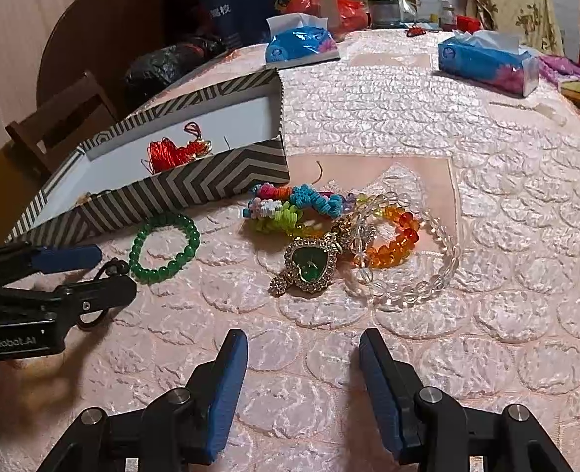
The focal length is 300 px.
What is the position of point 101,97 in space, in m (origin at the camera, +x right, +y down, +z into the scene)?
(-0.649, -0.490, 0.828)

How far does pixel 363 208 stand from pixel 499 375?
119mm

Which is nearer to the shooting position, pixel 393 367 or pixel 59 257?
pixel 393 367

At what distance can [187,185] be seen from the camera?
21.1cm

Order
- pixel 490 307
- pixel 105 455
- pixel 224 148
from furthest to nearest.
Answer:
1. pixel 224 148
2. pixel 490 307
3. pixel 105 455

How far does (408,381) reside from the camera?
79 millimetres

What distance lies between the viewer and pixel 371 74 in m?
0.382

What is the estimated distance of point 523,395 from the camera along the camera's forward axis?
3.31 inches

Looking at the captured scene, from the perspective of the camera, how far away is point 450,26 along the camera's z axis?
0.632 metres

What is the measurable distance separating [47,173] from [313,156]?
81.2cm

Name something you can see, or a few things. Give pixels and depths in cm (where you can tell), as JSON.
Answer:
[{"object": "orange bracelet", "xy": [393, 236]}, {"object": "green heart brooch", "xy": [310, 262], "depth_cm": 15.0}, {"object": "colourful braided band", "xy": [299, 202]}, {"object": "clear bead bracelet", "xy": [409, 275]}]

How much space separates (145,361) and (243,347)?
65 millimetres

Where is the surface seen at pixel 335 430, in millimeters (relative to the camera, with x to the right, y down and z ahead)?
(17, 73, 98)

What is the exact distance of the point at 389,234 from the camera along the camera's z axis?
0.163m

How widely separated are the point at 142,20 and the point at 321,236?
1521mm

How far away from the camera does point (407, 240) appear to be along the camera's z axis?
149 millimetres

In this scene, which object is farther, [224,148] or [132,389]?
[224,148]

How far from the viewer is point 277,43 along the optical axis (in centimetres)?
47.8
